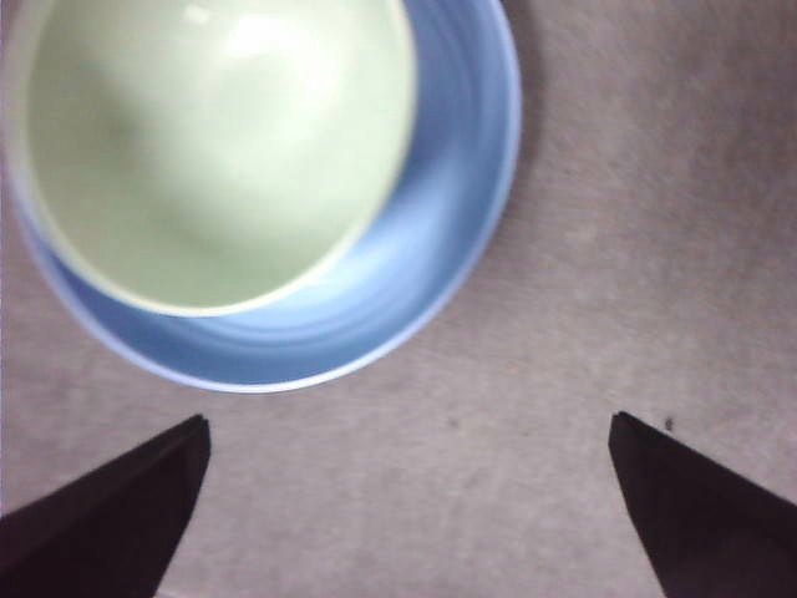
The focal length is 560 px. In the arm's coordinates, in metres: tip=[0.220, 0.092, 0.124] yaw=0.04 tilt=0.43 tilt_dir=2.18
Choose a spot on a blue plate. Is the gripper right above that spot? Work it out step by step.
Blue plate: at (411, 262)
Spot straight below the gripper: (472, 367)
Error right in the image ~ -0.024 m
Error up in the image ~ 0.042 m
Image right, in the arm's axes = (cos(yaw), sin(yaw)) = (cos(0.04), sin(0.04)) = (0.999, 0.040)
Image up, in the arm's axes = (-sin(yaw), cos(yaw)) = (-0.040, 0.999)
Move = error right * image right + error up * image up = -0.024 * (0.999, 0.040) + 0.042 * (-0.040, 0.999) = (-0.026, 0.041) m
New position = tip + move = (0.220, 0.092) + (-0.026, 0.041) = (0.194, 0.133) m
Distance to move = sqrt((-0.026)**2 + 0.041**2) = 0.049 m
Lined up (within 0.02 m)? 0.049 >= 0.02, so no
